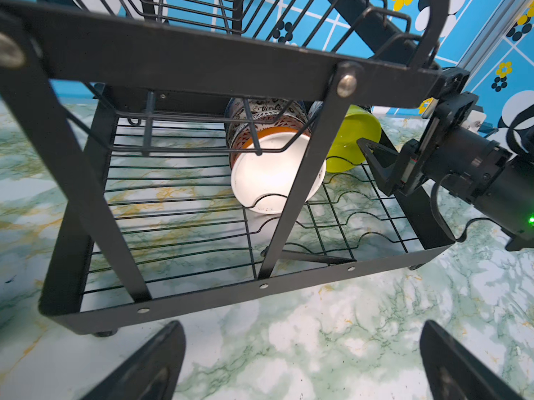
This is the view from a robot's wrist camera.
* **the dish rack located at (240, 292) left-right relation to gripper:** left
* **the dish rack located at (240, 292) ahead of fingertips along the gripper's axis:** 101 mm
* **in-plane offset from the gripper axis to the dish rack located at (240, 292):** left by 53 mm / down by 88 mm
